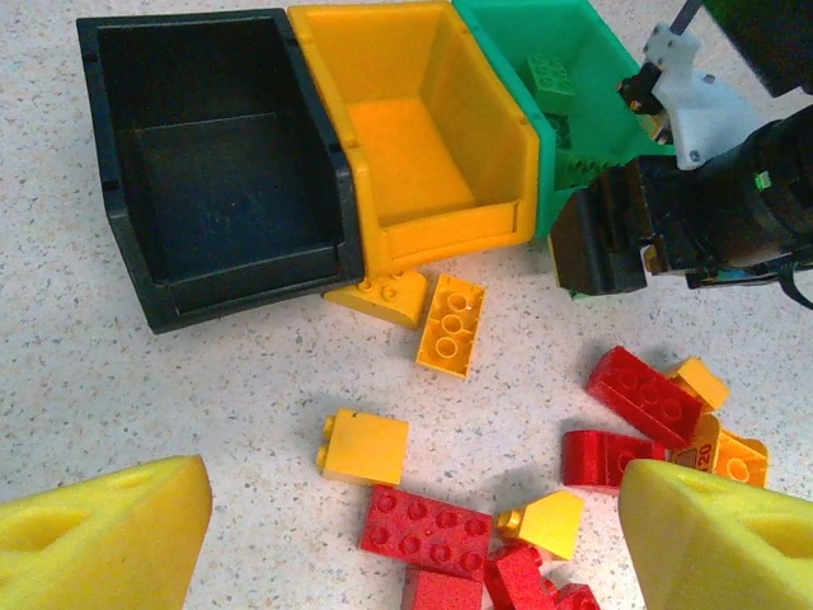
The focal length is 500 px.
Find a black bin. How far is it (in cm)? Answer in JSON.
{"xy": [230, 197], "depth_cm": 33.2}
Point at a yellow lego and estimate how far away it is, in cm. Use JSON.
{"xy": [365, 450], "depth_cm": 24.9}
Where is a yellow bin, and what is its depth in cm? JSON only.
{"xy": [441, 149], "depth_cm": 39.0}
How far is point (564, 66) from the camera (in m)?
0.410
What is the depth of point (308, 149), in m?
0.309
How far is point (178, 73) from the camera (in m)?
0.318
